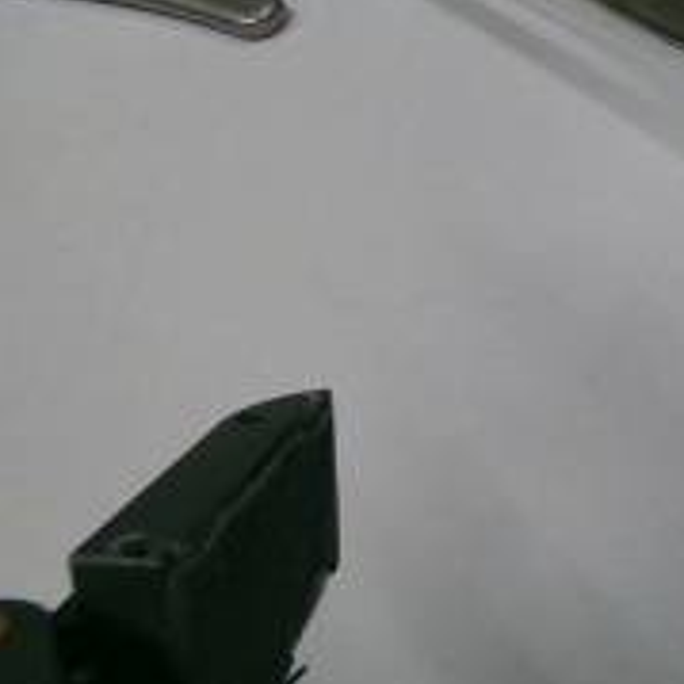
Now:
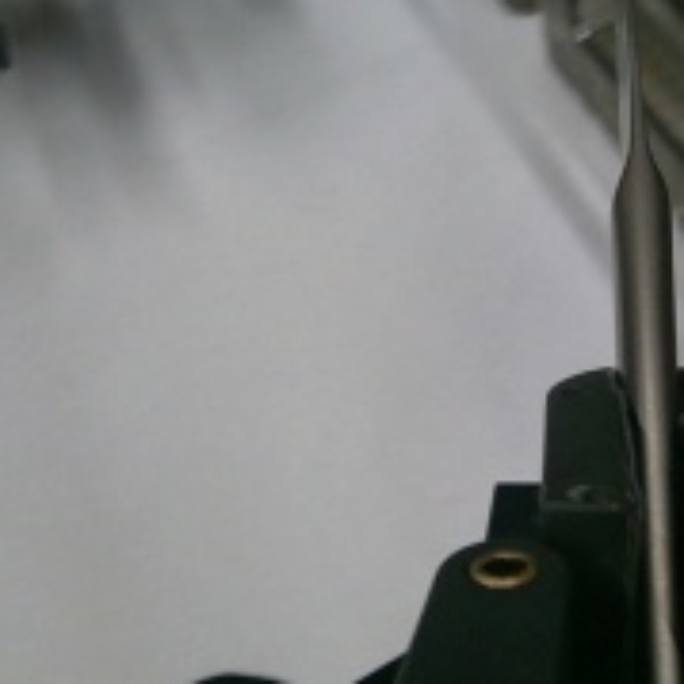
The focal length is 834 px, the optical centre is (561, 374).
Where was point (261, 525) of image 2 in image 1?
[174, 391]
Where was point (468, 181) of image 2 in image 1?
[348, 17]
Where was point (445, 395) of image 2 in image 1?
[385, 207]
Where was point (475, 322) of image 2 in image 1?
[400, 134]
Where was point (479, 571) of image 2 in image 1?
on the gripper
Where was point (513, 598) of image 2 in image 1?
on the gripper
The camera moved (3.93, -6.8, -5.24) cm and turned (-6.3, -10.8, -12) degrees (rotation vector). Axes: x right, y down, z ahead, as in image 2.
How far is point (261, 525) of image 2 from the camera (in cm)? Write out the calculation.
Same point in image 1: (174, 391)
Lens distortion: small
Without the rotation = (174, 391) rotated by (6.3, 10.8, 12) degrees = (362, 241)
Parallax in y = 241 - 525 = -284 px
Pixels from centre = 241 - 374 = -133 px
Depth = (focal length * move down - pixels from centre * move ahead) / parallax = (834 * (-6.8) - (-133) * (-5.24)) / (-284) = (-5671.2 - 696.92) / (-284) = -6368.12 / (-284) = 22.4 cm
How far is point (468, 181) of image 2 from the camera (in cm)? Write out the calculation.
Same point in image 1: (348, 17)
Lens distortion: small
Without the rotation = (348, 17) rotated by (6.3, 10.8, 12) degrees = (592, -110)
Parallax in y = -110 - 181 = -291 px
Pixels from centre = -110 - 374 = -484 px
Depth = (focal length * move down - pixels from centre * move ahead) / parallax = (834 * (-6.8) - (-484) * (-5.24)) / (-291) = (-5671.2 - 2536.16) / (-291) = -8207.36 / (-291) = 28.2 cm
